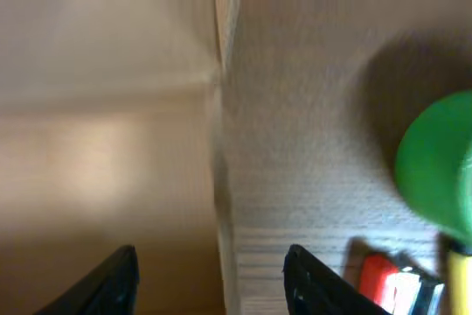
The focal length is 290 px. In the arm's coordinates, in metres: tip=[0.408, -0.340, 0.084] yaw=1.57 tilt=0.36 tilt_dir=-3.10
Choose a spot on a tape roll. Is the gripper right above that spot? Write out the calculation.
Tape roll: at (444, 171)
Where the gripper would land: (216, 197)
Error right in the image ~ 0.113 m
Error up in the image ~ 0.024 m
Image right, in the arm's axes = (cos(yaw), sin(yaw)) = (cos(1.57), sin(1.57)) = (0.001, 1.000)
Image up, in the arm's axes = (-sin(yaw), cos(yaw)) = (-1.000, 0.001)
Move = error right * image right + error up * image up = 0.113 * (0.001, 1.000) + 0.024 * (-1.000, 0.001) = (-0.024, 0.113) m
Goal = tip + move = (0.408, -0.340) + (-0.024, 0.113) = (0.384, -0.227) m
Distance to move = sqrt((-0.024)**2 + 0.113**2) = 0.116 m
Lined up (within 0.02 m)? 0.116 >= 0.02, so no
